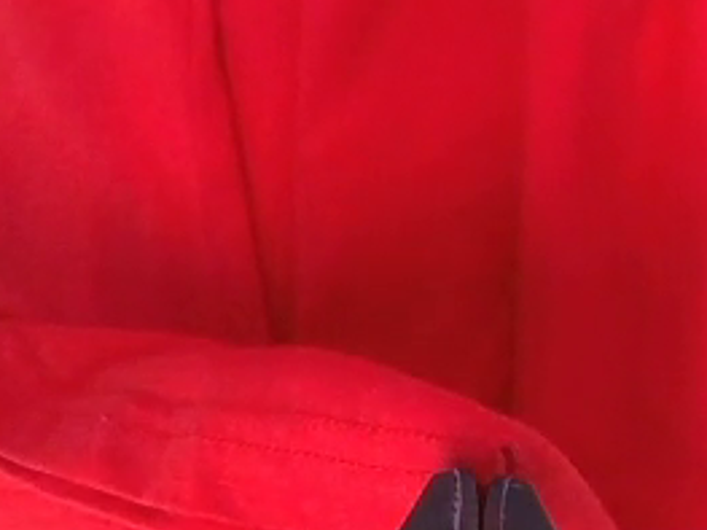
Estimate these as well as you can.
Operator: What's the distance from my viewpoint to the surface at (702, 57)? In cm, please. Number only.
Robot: 23.5
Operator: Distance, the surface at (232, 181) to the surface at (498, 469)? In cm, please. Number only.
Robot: 15.5
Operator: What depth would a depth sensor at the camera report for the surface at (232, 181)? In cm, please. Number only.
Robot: 29.3
